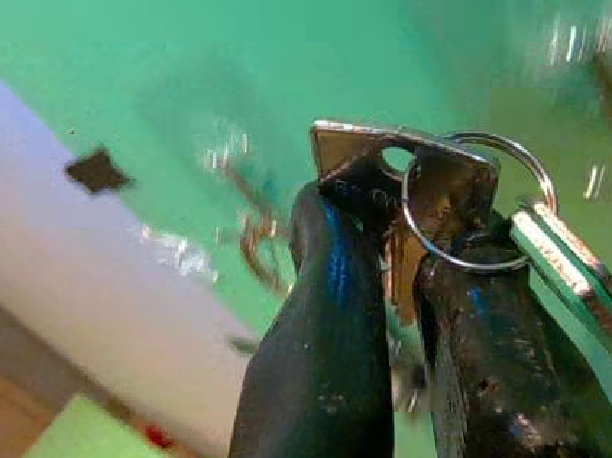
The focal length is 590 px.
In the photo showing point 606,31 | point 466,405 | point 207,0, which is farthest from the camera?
point 207,0

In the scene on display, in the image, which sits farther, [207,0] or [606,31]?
[207,0]

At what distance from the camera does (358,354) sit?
6.4 centimetres

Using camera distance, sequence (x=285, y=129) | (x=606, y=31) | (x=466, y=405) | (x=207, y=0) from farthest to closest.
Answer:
(x=285, y=129), (x=207, y=0), (x=606, y=31), (x=466, y=405)

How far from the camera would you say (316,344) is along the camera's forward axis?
6.5cm

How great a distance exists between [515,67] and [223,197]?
113 mm

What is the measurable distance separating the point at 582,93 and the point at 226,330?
0.243 metres

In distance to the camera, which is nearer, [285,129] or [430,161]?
[430,161]

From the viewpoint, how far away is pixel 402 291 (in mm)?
101

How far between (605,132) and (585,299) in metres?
0.043

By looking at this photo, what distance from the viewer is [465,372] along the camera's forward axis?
65 millimetres

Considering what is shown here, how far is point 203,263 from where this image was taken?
25.1 cm

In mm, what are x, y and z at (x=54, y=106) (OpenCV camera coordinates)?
(-91, -45, 215)

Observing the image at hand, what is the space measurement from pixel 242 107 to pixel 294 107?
0.058 ft

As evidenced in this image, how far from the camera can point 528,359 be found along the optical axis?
63 millimetres

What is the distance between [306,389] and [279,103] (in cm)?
9.3

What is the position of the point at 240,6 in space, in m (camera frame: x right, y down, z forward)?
(-0.014, -0.047, 0.122)

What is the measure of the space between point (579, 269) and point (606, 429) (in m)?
0.021

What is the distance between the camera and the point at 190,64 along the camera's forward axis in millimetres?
147

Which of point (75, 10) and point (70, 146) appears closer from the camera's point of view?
point (75, 10)

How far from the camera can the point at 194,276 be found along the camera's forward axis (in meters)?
0.272

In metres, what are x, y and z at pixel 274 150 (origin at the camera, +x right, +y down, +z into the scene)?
(-0.008, -0.021, 0.157)

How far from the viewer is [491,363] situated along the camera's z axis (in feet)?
0.208
